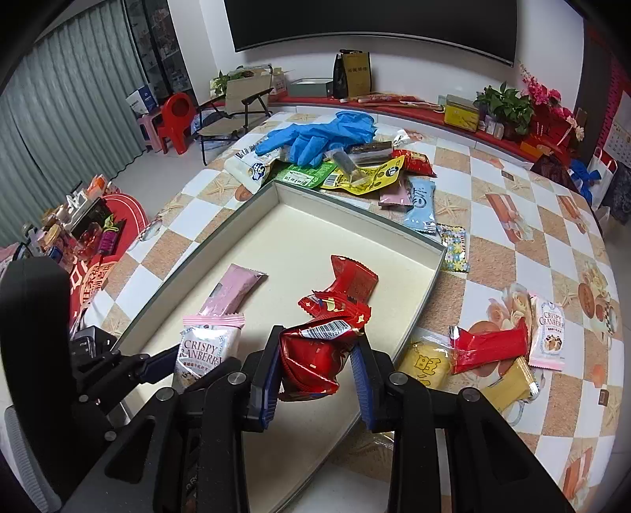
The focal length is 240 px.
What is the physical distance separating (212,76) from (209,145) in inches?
31.74

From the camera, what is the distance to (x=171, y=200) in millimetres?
331

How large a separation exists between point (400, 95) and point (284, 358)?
1557 millimetres

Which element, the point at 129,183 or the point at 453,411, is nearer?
the point at 453,411

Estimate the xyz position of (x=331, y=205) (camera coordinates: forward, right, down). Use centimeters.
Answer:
(24.7, 1.3, -6.7)

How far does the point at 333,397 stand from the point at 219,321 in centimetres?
10.4

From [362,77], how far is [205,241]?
4.620 ft

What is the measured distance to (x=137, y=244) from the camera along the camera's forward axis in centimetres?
28.5

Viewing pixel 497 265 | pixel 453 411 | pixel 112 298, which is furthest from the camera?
pixel 112 298

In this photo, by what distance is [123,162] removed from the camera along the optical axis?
1910 mm

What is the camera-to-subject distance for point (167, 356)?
14.2cm

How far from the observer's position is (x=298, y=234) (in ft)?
0.857

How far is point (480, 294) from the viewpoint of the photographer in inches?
7.79

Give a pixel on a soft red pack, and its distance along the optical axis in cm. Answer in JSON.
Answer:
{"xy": [316, 355], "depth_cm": 9.5}

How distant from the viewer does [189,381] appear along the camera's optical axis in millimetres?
142

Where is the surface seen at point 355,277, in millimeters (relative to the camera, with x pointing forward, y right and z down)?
(198, 30, 6)

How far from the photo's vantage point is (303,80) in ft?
4.172

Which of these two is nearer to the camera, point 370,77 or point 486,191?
point 486,191
